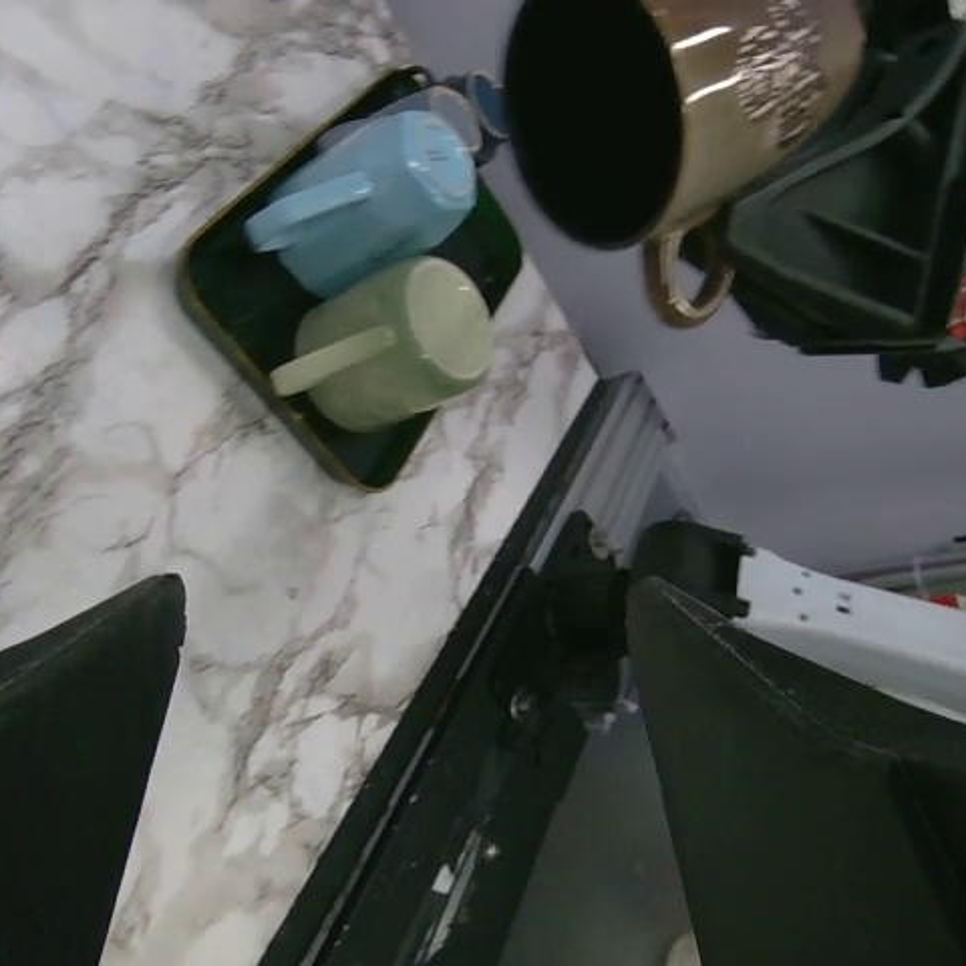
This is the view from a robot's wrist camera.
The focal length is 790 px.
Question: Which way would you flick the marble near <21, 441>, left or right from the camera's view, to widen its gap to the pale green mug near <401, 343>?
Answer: left

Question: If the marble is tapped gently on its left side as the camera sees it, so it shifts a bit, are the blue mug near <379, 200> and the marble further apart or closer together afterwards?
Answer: closer together

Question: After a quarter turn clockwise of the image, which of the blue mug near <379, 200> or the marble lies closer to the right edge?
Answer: the blue mug

